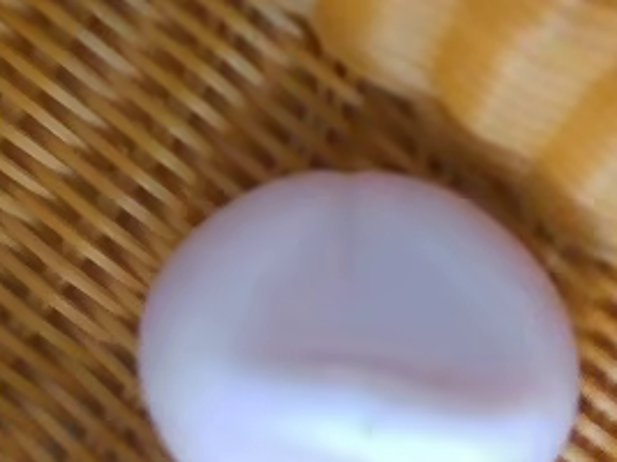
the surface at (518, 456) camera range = 23.1 centimeters
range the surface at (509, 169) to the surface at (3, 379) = 10.1 centimeters
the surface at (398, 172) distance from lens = 25.8 centimeters
